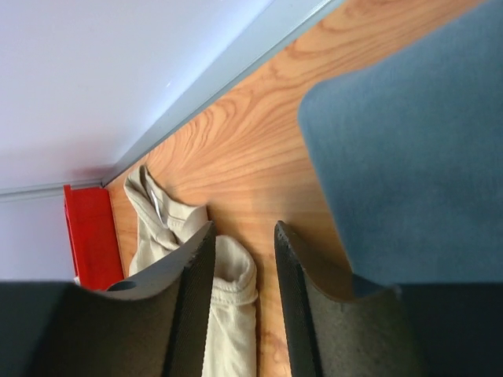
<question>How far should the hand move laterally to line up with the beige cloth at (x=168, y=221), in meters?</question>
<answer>0.071 m left to line up with the beige cloth at (x=168, y=221).</answer>
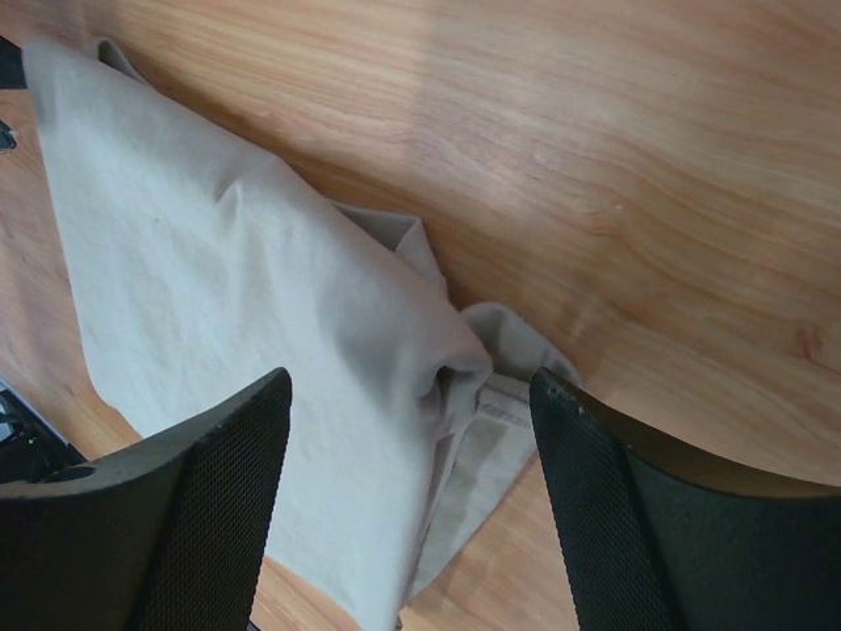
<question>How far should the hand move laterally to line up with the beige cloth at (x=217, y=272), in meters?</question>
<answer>0.075 m left to line up with the beige cloth at (x=217, y=272).</answer>
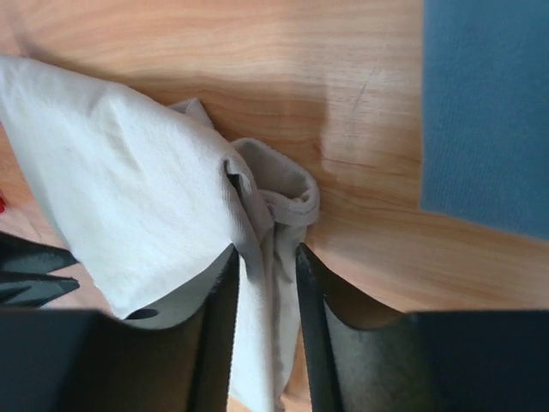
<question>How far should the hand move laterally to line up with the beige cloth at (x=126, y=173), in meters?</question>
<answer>0.079 m left to line up with the beige cloth at (x=126, y=173).</answer>
